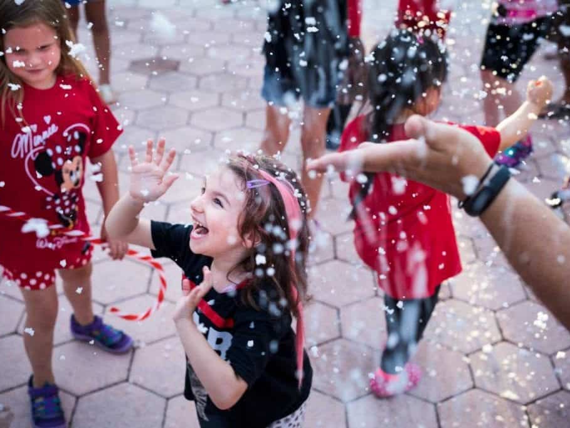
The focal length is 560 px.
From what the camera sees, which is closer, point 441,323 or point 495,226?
point 495,226

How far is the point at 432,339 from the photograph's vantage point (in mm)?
2363

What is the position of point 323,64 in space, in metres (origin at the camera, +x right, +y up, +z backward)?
(0.18, 0.70, -2.66)

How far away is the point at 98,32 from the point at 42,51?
7.00 ft

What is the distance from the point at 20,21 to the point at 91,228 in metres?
1.36

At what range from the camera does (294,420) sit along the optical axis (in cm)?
151

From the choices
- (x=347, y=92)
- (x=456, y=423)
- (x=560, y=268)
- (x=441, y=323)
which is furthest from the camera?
(x=347, y=92)

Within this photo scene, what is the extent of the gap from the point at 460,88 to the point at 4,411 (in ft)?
11.2

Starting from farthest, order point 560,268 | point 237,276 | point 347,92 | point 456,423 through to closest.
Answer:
1. point 347,92
2. point 456,423
3. point 237,276
4. point 560,268

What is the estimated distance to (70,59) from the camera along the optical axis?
1720 mm

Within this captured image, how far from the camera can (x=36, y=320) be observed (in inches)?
74.2

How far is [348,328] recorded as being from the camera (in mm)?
2382

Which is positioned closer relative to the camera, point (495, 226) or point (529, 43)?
point (495, 226)

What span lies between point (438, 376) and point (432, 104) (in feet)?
3.54

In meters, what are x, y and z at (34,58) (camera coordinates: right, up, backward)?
(-0.71, 0.44, -1.60)

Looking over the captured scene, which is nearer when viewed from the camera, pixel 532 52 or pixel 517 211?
pixel 517 211

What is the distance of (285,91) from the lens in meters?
2.71

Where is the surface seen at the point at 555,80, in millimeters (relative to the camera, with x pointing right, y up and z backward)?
(1965, 971, -4044)

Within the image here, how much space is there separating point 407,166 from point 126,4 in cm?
436

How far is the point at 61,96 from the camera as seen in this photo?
1669 mm

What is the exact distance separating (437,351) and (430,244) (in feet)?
2.32

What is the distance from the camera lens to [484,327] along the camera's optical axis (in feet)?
7.89

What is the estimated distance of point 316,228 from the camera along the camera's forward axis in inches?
114
